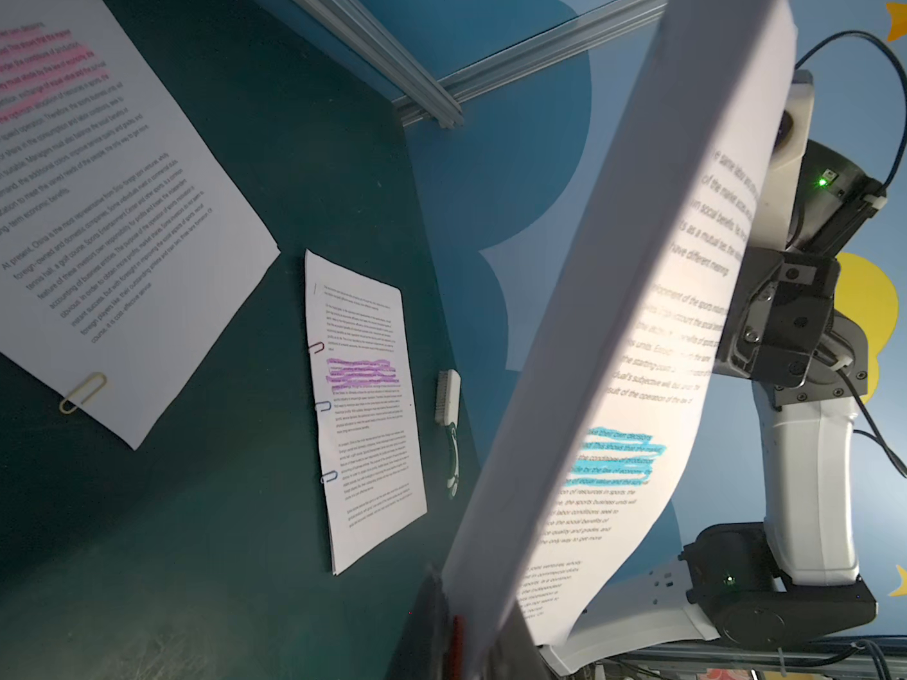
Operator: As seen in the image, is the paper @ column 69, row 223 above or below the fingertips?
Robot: above
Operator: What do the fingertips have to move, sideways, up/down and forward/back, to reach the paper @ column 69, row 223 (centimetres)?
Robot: 22.9 cm left, 3.1 cm up, 18.9 cm forward
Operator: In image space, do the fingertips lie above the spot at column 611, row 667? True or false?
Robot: true
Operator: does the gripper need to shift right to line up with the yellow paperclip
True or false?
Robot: false
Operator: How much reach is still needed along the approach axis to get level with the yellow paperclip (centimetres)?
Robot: 15.1 cm
